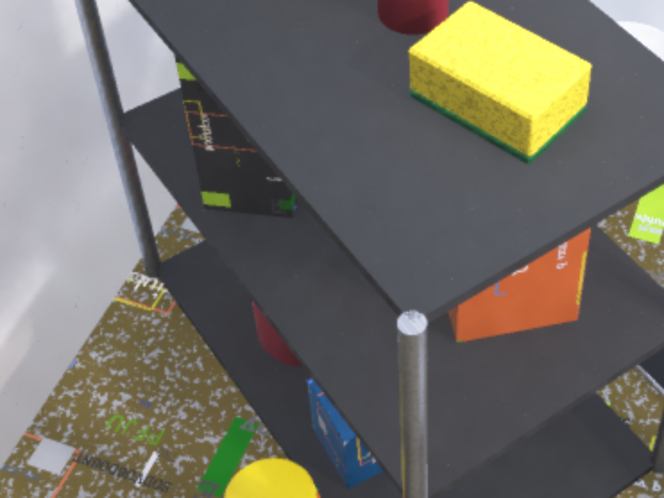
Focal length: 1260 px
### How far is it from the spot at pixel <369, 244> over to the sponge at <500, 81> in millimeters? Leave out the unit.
117

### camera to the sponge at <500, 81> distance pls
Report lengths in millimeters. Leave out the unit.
692

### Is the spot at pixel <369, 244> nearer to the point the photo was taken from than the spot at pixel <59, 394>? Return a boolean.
true

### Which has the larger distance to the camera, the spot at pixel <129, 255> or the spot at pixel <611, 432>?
spot at pixel <129, 255>

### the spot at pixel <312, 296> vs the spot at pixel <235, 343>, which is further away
spot at pixel <235, 343>

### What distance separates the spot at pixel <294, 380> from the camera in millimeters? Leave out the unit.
1078

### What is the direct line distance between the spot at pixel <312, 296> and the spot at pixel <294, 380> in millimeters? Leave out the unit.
201

